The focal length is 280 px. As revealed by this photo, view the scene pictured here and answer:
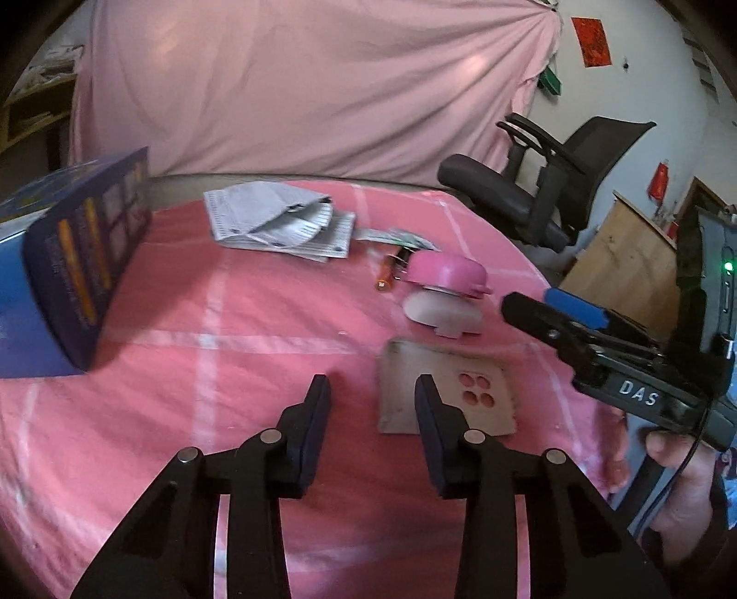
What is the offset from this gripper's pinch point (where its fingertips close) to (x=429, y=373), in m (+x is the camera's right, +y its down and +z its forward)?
(0.030, -0.003, 0.008)

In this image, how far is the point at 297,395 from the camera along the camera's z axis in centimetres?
11.5

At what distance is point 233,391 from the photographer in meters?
0.107

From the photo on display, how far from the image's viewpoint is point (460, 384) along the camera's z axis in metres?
0.138

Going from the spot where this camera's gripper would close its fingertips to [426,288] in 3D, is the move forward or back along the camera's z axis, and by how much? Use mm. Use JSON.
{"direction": "forward", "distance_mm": 50}

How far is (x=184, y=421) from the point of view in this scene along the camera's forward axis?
0.089 meters

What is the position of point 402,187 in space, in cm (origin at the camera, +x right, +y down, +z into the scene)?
(14.5, -54.9, 115.9)

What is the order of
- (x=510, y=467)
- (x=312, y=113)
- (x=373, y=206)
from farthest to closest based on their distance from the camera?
1. (x=312, y=113)
2. (x=373, y=206)
3. (x=510, y=467)

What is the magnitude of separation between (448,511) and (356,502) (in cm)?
4.1

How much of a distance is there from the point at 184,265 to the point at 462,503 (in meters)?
0.200

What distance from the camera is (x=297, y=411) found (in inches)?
3.52

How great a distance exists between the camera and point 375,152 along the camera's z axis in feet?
3.219

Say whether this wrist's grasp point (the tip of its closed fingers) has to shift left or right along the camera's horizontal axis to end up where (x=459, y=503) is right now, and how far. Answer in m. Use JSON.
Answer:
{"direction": "right", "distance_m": 0.039}

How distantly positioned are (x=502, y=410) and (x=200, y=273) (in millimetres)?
190

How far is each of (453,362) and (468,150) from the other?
1202mm

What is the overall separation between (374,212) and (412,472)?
8.62 inches

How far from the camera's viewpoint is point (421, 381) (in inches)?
4.34

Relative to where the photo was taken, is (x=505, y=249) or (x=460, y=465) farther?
(x=505, y=249)

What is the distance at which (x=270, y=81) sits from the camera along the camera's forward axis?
26.89 inches

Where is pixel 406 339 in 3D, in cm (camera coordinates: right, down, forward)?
(2.0, 1.5, 15.2)

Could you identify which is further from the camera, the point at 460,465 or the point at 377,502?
the point at 377,502

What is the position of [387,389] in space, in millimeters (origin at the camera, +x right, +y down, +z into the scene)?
(8, 36, 127)

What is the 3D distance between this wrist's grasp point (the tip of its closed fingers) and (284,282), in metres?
0.077

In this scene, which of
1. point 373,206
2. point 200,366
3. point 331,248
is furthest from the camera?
point 373,206

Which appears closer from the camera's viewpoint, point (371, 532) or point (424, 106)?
point (371, 532)

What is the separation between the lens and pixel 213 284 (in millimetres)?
141

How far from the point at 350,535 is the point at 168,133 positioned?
1183 mm
